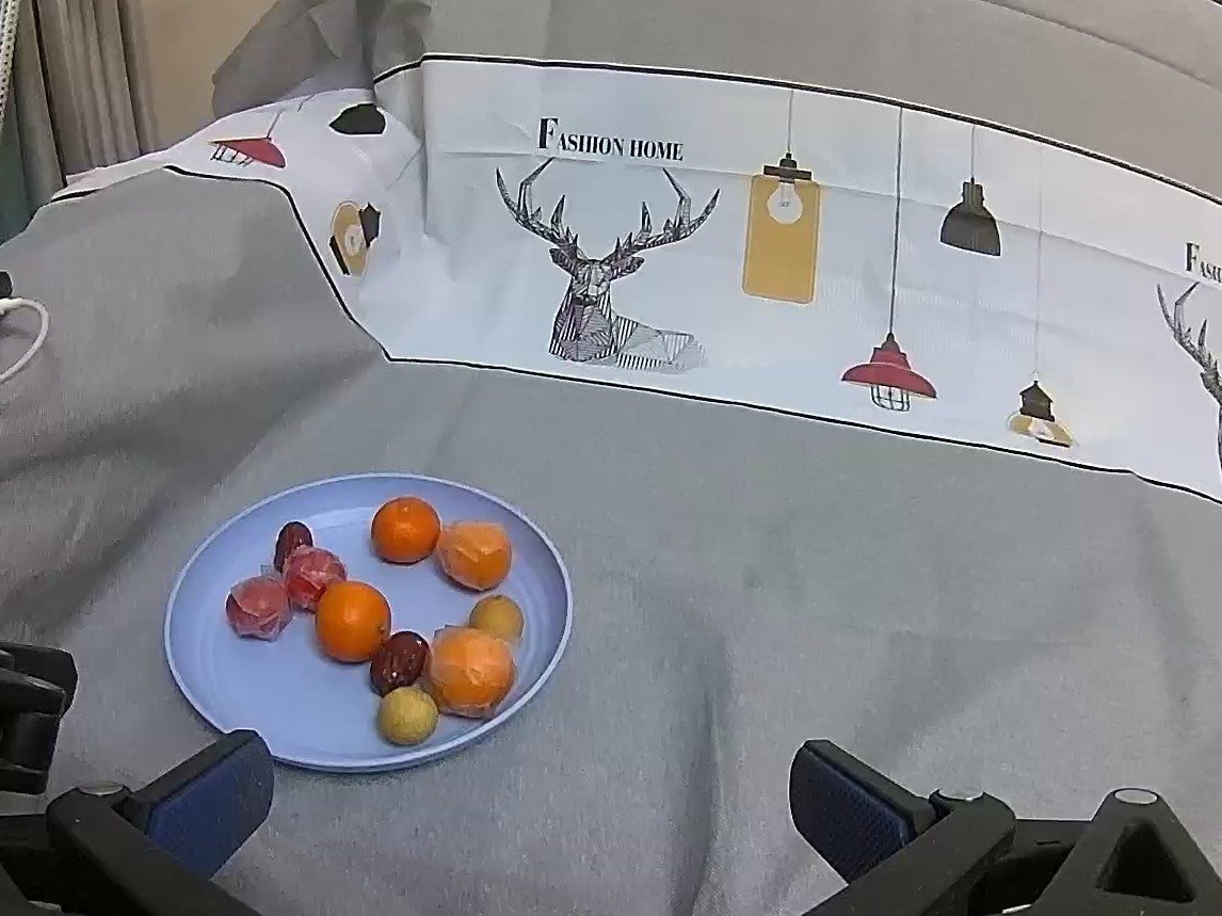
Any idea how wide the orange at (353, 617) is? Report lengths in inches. 1.4 inches
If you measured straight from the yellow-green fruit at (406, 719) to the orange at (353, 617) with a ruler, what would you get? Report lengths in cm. 5.8 centimetres
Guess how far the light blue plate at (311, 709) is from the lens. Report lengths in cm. 35.0 centimetres
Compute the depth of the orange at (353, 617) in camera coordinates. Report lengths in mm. 358 millimetres
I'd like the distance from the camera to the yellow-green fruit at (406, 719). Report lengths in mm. 329 millimetres
